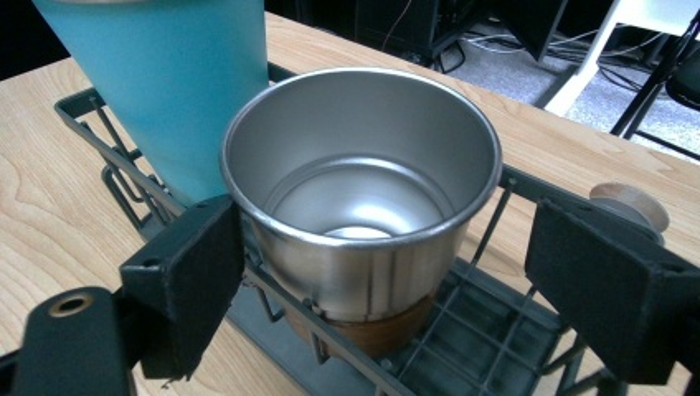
distance camera to the teal tumbler at (165, 81): 12.6 cm
distance camera to the point at (134, 273): 6.0 cm
distance camera to the point at (679, 144): 121.6 cm
distance camera to the point at (451, 377): 14.7 cm
distance camera to the point at (20, 329): 19.7 cm
distance camera to the point at (246, 60): 14.3 cm
the point at (78, 230) distance from lens: 24.2 cm
